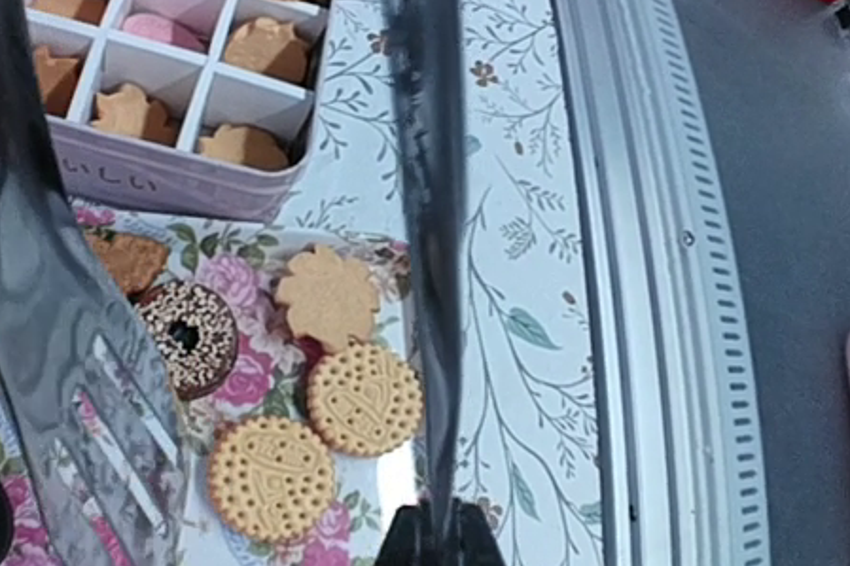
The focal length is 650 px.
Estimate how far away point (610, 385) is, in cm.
32.0
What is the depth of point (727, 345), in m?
0.37
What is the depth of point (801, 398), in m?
0.39
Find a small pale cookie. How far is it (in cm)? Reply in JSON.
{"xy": [271, 476], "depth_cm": 21.8}
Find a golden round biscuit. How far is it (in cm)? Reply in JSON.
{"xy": [362, 390], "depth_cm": 24.8}
